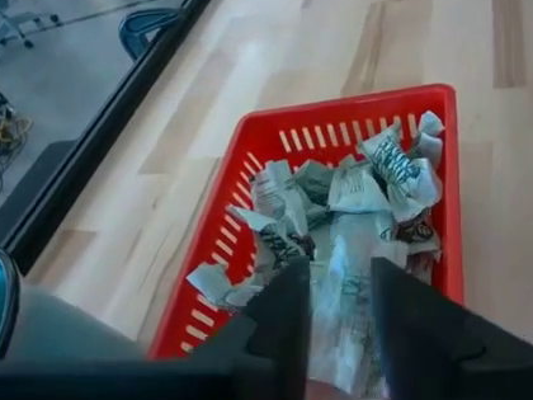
> how far to the red basket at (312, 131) from the fingertips
127 mm.
